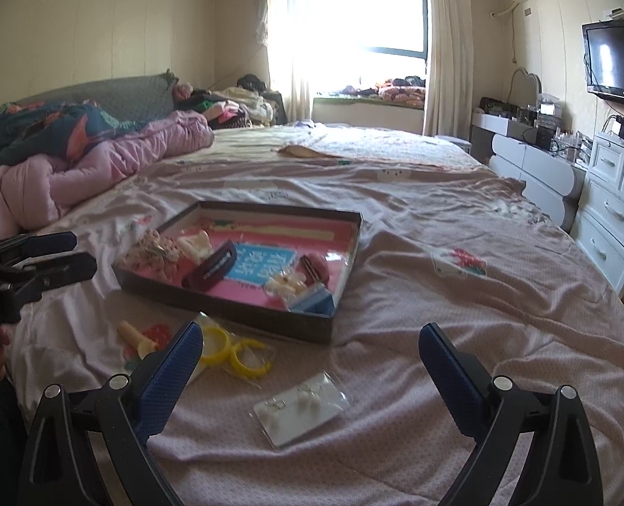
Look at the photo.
- the shallow dark tray at (224, 302) distance from lens: 9.8 inches
- the white earring card at (302, 402) distance from viewpoint: 7.1 inches
- the pink bedspread at (445, 313) vs the dark hair clip at (210, 269) closest: the pink bedspread
- additional distance pixel (333, 122) beyond pixel (383, 260): 92.8 inches
- range to pixel (406, 107): 95.8 inches
- pixel (483, 301)/pixel (342, 53) farther from lens: pixel (342, 53)
- sensor-to-pixel (361, 397) distance: 7.6 inches
